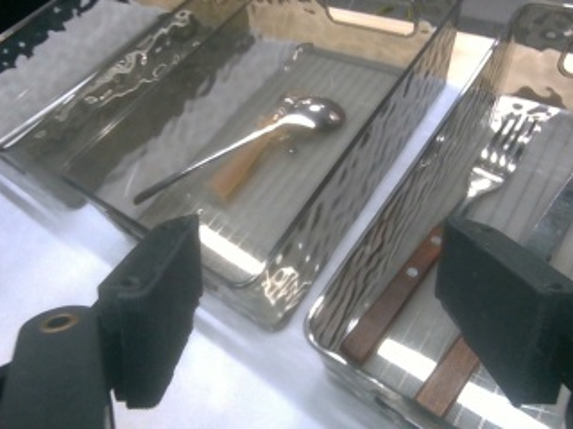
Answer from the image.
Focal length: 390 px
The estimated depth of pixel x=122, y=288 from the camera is 66 mm.
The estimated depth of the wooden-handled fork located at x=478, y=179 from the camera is 270 mm.
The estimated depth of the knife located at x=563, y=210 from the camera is 248 mm.
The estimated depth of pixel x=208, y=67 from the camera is 303 mm.
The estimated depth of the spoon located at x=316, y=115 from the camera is 319 mm.
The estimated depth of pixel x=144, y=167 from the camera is 290 mm.
